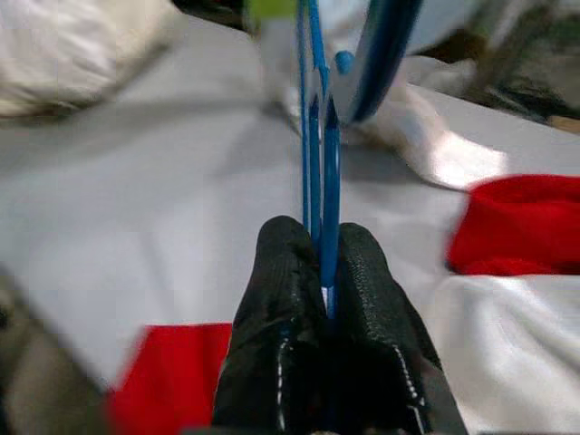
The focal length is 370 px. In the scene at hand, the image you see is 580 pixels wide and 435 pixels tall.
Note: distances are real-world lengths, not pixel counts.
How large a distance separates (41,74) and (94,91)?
46 mm

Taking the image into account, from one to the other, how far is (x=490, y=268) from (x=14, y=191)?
307mm

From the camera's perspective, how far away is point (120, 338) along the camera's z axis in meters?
0.17

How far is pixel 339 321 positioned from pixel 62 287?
0.18 m

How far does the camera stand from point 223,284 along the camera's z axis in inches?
8.30

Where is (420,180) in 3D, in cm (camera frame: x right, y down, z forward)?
(13.2, -3.4, 35.4)

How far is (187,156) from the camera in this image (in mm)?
315

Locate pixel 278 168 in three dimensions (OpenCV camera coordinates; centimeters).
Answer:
(-0.7, -4.3, 32.6)

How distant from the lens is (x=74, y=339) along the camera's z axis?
0.17 meters

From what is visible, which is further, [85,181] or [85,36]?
[85,36]

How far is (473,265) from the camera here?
0.23 meters

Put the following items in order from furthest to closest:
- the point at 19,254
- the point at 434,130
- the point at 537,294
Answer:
the point at 434,130, the point at 19,254, the point at 537,294

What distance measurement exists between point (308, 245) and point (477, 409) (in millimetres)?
76

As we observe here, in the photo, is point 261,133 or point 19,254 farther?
point 261,133

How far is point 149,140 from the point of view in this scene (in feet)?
1.08

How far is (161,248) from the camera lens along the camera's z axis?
0.741ft

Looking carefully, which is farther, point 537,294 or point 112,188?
point 112,188

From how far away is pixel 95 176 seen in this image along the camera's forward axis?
271mm

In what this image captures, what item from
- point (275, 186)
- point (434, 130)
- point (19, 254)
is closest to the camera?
point (19, 254)

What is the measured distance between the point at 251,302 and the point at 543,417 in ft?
0.32

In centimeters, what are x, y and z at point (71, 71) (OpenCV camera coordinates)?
(-21.6, -14.6, 36.6)

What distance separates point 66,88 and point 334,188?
374 millimetres

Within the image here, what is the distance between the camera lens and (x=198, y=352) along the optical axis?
16.3cm
